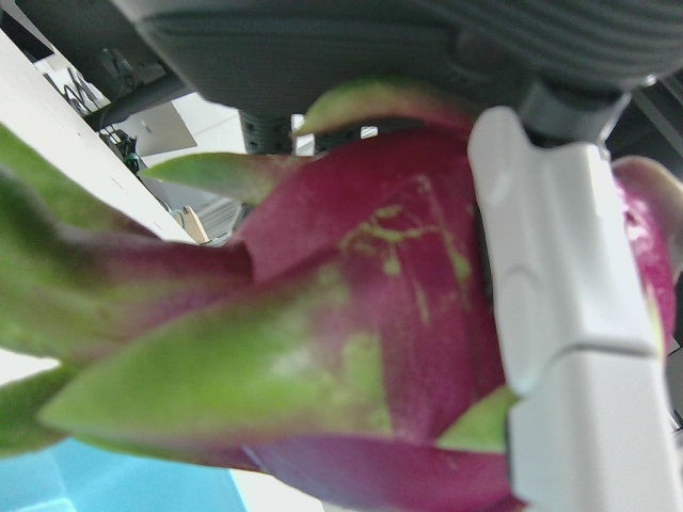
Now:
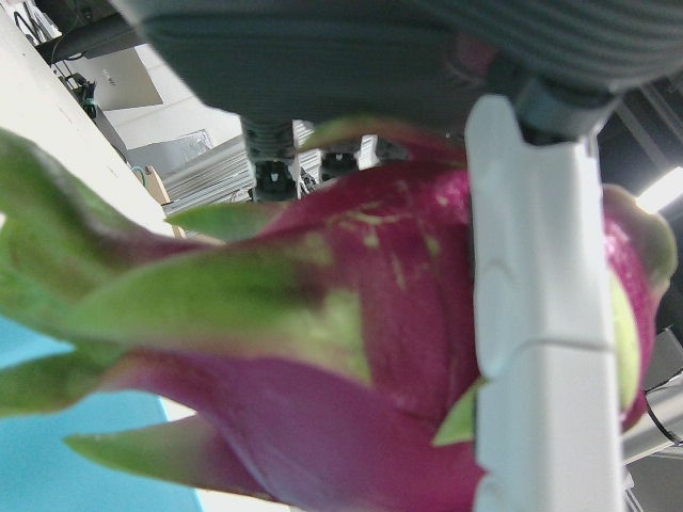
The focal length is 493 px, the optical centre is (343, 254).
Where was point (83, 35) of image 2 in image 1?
[129, 101]
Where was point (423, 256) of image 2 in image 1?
moved
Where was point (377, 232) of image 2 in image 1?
moved
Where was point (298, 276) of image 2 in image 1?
moved
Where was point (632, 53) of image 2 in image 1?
on the gripper
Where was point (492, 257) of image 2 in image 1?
moved
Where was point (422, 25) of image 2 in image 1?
on the gripper
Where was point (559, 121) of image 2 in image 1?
on the gripper
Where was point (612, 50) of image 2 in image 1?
on the gripper
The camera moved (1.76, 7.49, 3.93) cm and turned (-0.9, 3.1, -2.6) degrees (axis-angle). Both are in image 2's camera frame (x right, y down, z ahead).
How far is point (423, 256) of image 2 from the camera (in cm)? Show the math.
Match in image 1: it moved, so can't triangulate
Depth ≈ 8.8 cm
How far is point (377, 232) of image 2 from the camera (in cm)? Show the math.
Match in image 1: it moved, so can't triangulate
Depth ≈ 8.9 cm
